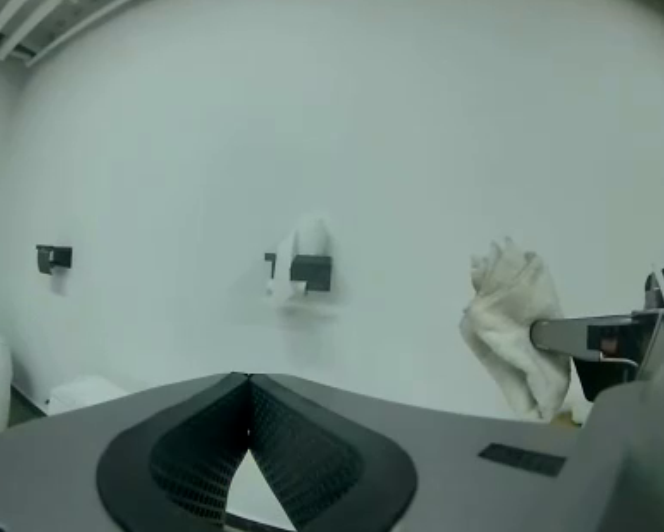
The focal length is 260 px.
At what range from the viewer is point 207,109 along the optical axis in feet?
2.493

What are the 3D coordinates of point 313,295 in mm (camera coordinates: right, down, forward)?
(-51, 86, 770)

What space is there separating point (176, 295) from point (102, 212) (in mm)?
528

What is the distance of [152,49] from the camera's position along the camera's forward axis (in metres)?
0.758

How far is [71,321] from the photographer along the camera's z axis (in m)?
0.809

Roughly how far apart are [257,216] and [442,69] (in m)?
0.781

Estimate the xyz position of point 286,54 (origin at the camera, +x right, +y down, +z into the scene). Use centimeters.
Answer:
(-11.3, -74.5, 74.7)

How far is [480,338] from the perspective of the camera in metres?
0.271

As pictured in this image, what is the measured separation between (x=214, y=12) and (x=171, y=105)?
1.650 ft

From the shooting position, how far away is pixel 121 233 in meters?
0.785

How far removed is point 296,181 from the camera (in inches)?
29.94

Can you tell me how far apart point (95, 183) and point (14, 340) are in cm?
130.3

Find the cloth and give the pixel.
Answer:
[515, 321]

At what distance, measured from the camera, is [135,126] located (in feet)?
2.526

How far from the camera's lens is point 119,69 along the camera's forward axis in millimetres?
765
